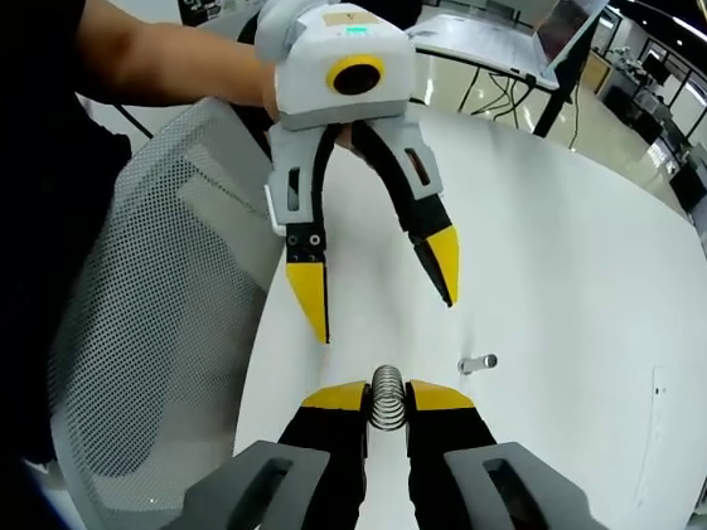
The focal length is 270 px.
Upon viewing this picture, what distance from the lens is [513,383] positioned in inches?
8.43

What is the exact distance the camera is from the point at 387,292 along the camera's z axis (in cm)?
26.5

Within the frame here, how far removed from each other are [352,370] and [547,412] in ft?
0.70

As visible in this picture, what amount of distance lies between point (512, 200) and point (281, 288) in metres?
0.32

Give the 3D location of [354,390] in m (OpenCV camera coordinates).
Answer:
(0.000, 0.050, 0.099)

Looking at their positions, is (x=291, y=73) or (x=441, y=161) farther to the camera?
(x=441, y=161)

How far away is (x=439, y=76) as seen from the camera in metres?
1.58

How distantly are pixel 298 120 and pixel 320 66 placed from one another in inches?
1.50

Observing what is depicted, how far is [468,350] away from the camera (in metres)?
0.23

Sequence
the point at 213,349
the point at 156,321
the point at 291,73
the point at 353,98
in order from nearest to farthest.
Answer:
the point at 291,73, the point at 353,98, the point at 156,321, the point at 213,349

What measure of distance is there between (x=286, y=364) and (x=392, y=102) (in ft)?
0.75

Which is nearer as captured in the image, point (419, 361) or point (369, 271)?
point (419, 361)

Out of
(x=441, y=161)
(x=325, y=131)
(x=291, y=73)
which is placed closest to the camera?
(x=291, y=73)

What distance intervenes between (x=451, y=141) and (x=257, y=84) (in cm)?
31.1

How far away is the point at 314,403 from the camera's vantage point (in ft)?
0.28

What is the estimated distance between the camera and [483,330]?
0.24 metres

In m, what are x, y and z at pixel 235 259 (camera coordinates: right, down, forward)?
(-0.132, -0.006, 0.277)

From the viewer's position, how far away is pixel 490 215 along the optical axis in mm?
306

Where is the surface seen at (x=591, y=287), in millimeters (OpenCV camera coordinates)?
(319, 30, 254)

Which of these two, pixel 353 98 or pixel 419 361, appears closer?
pixel 353 98

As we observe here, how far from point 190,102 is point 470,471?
0.32 metres

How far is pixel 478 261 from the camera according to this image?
10.93 inches

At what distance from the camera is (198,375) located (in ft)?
0.73
